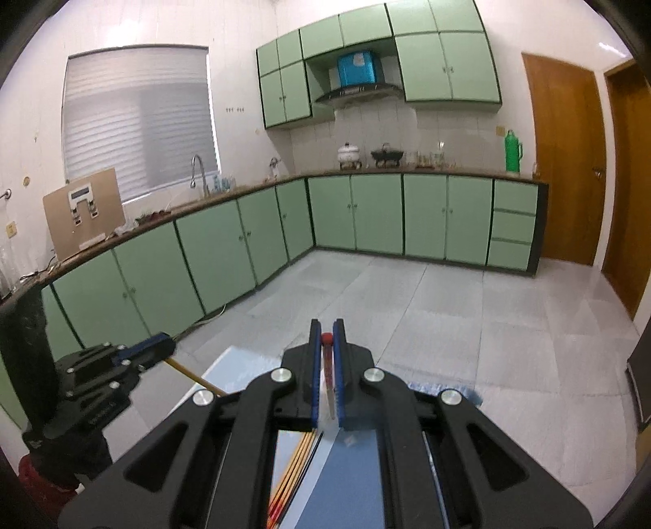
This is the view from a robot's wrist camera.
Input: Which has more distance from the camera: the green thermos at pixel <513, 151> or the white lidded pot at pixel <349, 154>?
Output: The white lidded pot.
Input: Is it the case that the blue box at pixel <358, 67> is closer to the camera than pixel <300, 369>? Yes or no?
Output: No.
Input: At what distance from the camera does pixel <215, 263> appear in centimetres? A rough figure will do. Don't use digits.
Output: One hundred fifty-eight centimetres.
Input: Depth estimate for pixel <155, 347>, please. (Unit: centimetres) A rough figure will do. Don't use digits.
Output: Sixteen centimetres.
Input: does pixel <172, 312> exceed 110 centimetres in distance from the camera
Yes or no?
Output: Yes.
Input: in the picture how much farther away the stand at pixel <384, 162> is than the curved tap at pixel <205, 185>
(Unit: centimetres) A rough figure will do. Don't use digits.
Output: Thirty centimetres.
